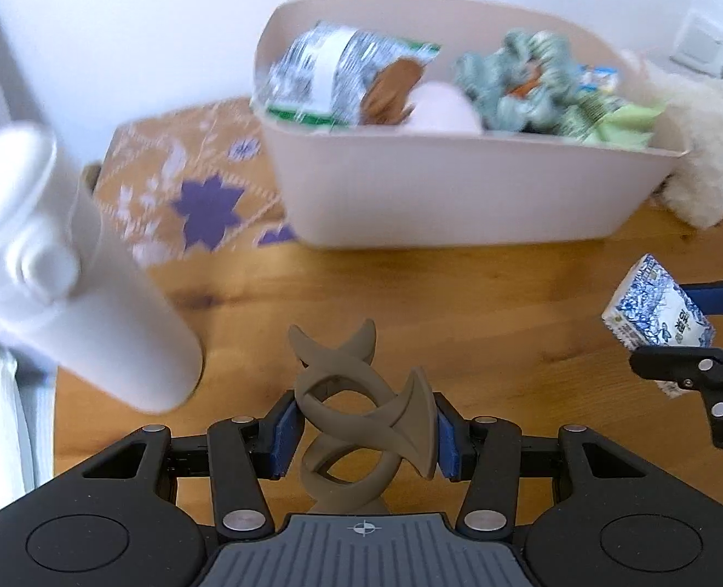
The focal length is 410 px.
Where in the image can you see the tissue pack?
(657, 310)

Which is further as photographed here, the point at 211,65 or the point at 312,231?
the point at 211,65

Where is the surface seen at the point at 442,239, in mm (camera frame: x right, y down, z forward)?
(56, -38, 279)

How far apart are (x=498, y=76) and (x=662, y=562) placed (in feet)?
0.982

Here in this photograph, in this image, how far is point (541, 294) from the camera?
0.926 ft

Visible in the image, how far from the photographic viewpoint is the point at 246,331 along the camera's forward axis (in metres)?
0.260

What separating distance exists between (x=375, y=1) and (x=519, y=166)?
226mm

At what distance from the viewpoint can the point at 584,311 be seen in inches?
10.88

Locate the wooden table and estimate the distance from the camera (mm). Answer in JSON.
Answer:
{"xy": [504, 307], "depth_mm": 275}

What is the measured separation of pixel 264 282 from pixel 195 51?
0.264 metres

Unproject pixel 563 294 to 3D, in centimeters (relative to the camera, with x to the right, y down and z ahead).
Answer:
(15.3, 0.0, 28.3)

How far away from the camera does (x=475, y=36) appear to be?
1.121 feet

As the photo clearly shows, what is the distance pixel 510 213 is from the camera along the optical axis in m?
0.264

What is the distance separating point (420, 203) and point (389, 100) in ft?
0.224

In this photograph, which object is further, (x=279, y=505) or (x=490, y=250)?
(x=490, y=250)

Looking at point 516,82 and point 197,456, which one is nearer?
point 197,456

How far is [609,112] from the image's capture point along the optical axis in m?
0.237

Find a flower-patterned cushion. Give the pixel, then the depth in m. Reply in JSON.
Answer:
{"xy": [191, 192], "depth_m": 0.322}

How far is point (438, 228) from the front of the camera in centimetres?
26.5

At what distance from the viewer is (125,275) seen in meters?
0.160
